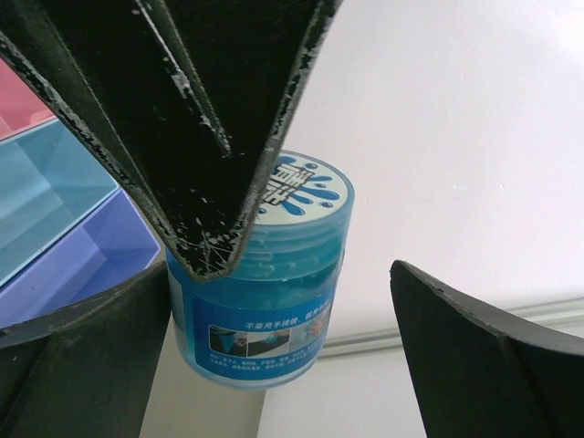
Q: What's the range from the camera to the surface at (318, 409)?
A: 0.624 m
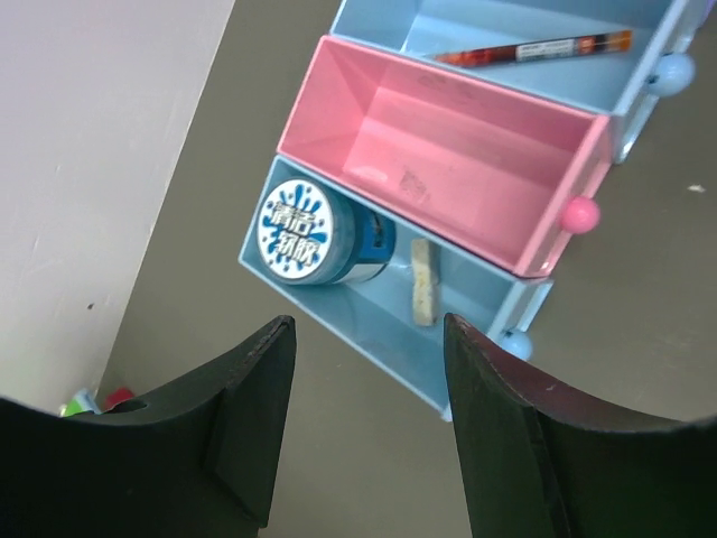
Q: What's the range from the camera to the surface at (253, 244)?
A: 0.281 m
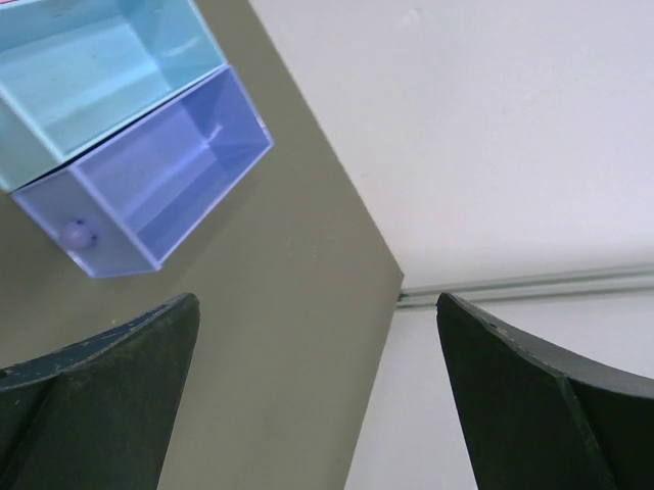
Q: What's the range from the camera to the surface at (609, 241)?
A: 0.541 m
